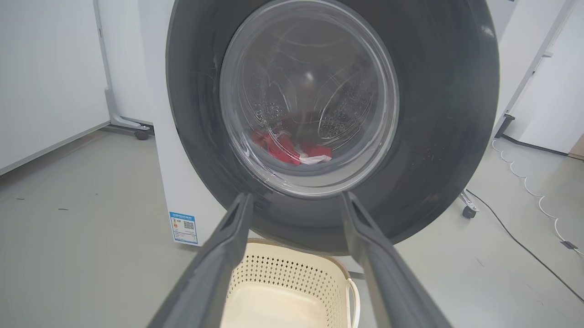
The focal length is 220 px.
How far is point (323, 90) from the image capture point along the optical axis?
401 mm

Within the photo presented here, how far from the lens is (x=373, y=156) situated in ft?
1.287

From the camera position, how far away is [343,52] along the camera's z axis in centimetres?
36.0

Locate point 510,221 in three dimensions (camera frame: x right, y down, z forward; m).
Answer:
(1.051, 0.223, 1.051)

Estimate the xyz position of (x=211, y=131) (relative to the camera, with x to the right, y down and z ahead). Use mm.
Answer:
(-147, -78, 393)

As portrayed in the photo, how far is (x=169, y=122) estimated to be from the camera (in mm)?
427

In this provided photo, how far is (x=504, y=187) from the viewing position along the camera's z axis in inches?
54.22

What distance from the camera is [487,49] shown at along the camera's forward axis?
7.95 inches

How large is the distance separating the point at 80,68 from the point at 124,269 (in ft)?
2.677

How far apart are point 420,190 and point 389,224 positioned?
65mm

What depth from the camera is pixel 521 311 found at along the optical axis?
62.2 centimetres

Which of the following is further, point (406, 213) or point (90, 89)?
point (90, 89)

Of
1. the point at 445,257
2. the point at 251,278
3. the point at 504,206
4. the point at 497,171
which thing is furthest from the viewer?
the point at 497,171

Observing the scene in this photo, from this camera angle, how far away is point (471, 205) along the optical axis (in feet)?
3.288

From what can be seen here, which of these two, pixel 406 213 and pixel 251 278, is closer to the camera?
pixel 406 213

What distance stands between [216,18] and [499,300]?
3.301ft

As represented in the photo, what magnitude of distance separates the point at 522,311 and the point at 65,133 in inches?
66.71

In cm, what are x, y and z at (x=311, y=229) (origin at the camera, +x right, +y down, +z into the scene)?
(2.9, 9.1, 37.5)

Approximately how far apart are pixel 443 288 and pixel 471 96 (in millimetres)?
655

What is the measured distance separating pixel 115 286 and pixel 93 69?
0.889m

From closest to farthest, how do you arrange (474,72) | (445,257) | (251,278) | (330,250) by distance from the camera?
(474,72), (330,250), (251,278), (445,257)

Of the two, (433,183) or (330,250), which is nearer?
(433,183)

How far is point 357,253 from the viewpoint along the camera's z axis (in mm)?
84
